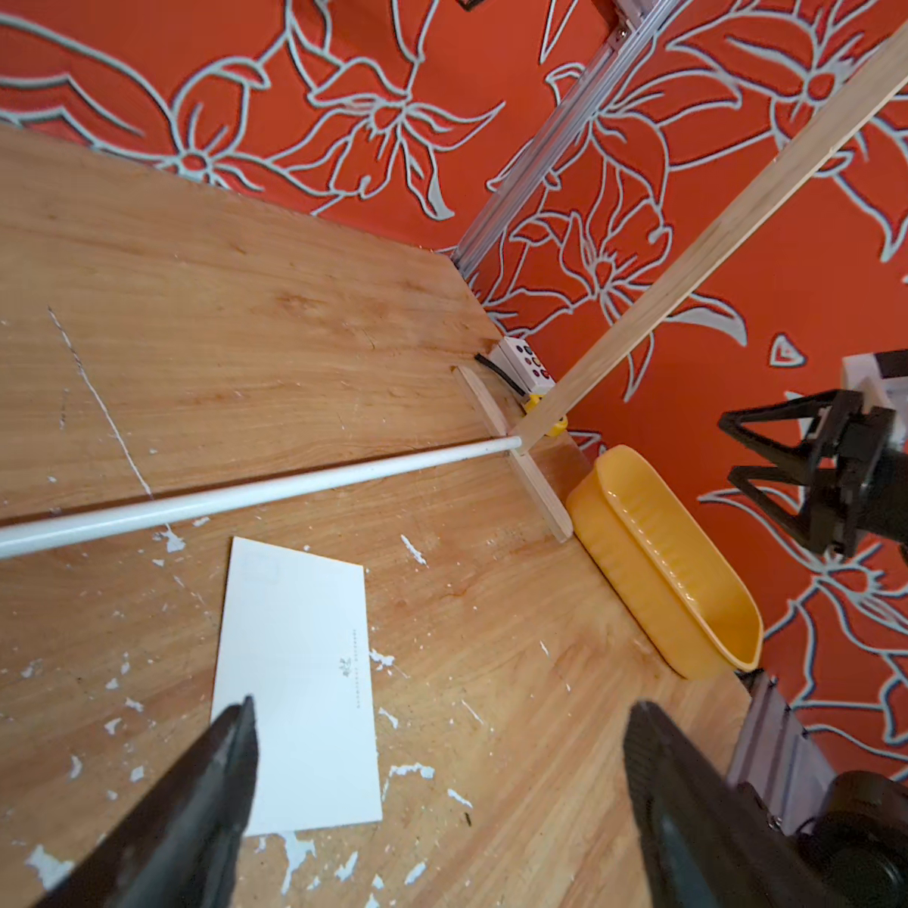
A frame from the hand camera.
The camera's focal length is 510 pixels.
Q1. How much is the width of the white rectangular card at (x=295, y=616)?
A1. 9.1cm

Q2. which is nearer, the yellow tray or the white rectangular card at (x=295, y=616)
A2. the white rectangular card

